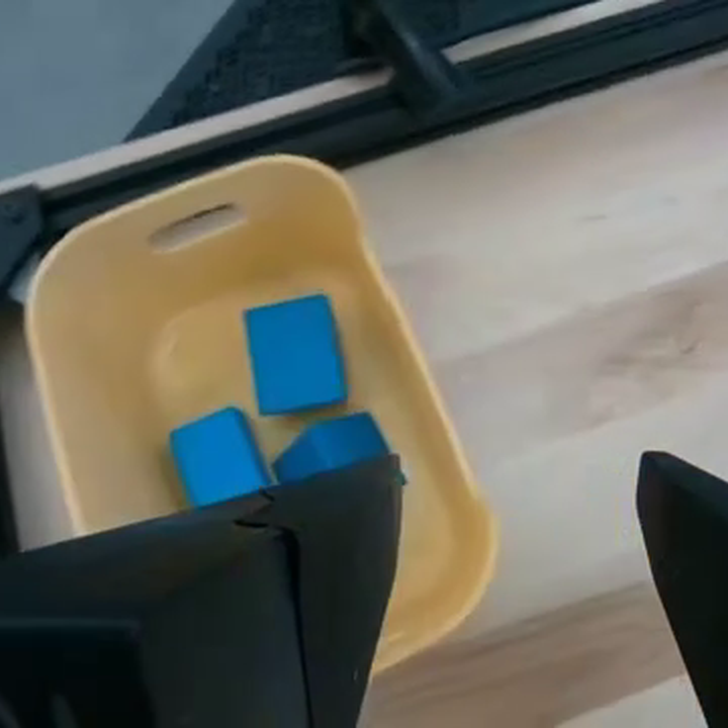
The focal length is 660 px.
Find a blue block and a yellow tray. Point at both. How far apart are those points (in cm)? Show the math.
Blue block: at (294, 344), depth ≈ 23.7 cm
Yellow tray: at (243, 241), depth ≈ 23.9 cm
Difference in the image plane ≈ 4.3 cm
Depth difference = 23.9 - 23.7 = 0.2 cm
Straight-line distance = √(difference in the image plane² + depth difference²) = √(4.3² + 0.2²) = 4.3 cm
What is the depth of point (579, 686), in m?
0.219
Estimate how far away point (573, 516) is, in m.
0.236
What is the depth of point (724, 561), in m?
0.077
